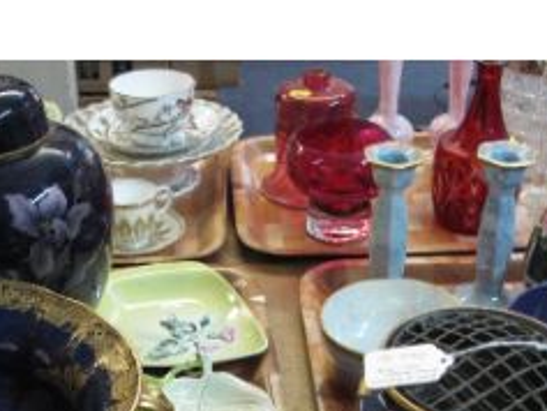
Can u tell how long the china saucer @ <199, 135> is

0.16 m

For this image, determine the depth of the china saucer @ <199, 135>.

1.18 m

